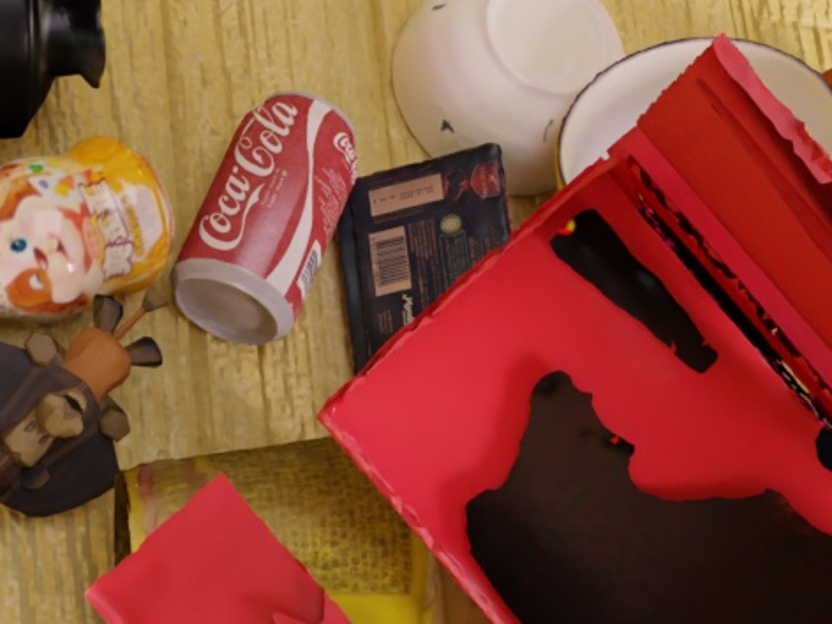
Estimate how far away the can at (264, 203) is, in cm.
66.1
